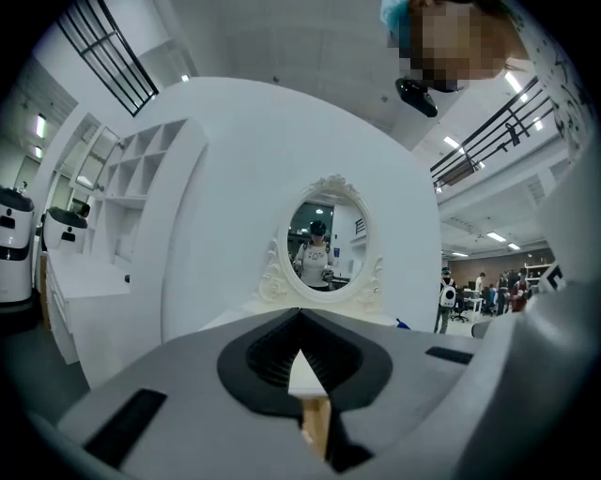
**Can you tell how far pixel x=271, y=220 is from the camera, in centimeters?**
It's roughly 76.9 cm from the lens.

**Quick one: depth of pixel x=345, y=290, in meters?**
It's 0.706 m away.

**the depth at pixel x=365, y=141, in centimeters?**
It's about 90.4 cm away.

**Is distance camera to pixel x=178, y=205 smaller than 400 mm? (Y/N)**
N

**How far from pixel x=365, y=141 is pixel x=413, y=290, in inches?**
It comes to 43.8 in.

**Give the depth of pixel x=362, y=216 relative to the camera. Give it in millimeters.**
Approximately 784 mm.

